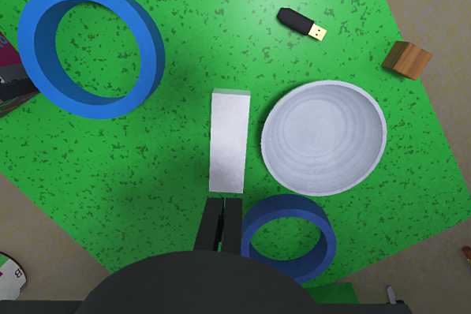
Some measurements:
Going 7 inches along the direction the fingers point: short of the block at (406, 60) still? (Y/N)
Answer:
N
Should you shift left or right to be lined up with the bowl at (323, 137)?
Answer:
Hmm, right.
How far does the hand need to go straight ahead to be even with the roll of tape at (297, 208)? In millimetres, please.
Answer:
90 millimetres forward.
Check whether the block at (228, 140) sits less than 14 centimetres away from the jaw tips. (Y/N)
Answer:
Y
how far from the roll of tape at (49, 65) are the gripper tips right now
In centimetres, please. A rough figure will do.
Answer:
The roll of tape at (49, 65) is 18 centimetres away.
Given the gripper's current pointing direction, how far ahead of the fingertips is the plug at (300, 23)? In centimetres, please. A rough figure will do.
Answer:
9 centimetres in the pointing direction.
